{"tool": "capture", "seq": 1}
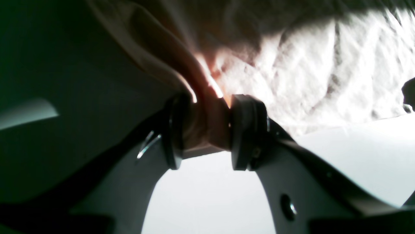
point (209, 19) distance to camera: 0.138 m.
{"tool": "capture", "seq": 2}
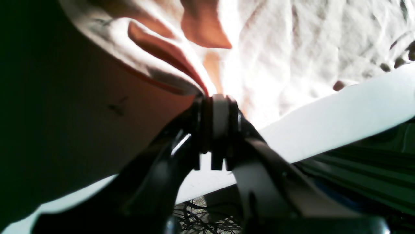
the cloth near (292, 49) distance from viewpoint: 0.166 m.
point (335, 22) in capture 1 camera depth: 0.165 m.
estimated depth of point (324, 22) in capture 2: 0.167 m.
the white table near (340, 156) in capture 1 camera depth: 0.147 m.
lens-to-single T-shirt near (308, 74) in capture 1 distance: 0.150 m.
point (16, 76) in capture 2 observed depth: 0.161 m.
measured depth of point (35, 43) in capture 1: 0.115 m.
